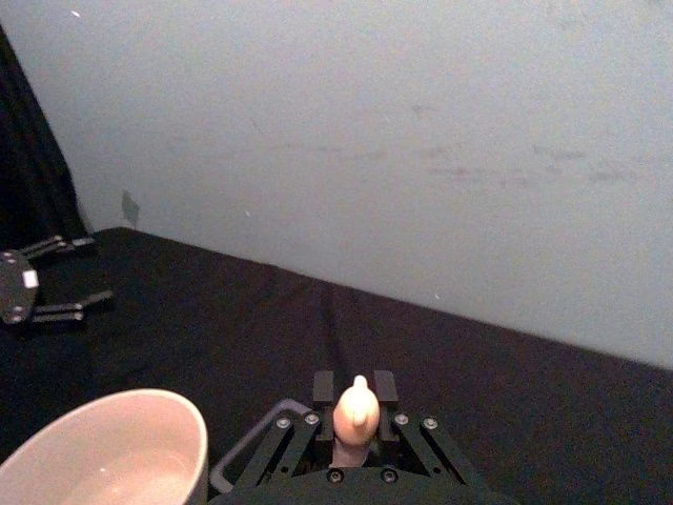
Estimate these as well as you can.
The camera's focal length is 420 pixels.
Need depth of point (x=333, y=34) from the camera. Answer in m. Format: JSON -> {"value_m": 0.40}
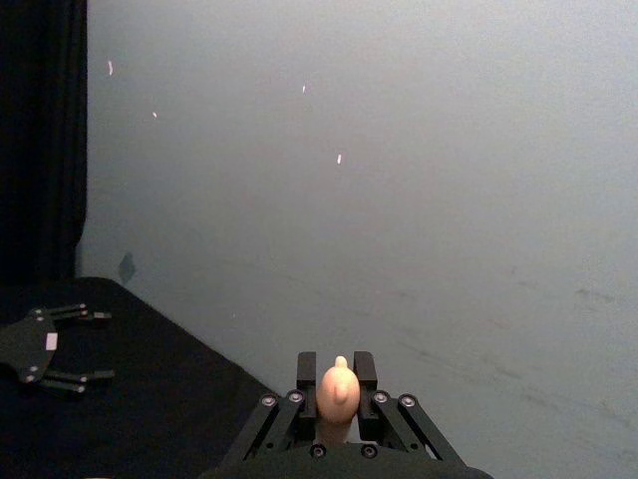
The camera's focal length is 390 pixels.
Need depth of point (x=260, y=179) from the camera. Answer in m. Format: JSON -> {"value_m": 0.59}
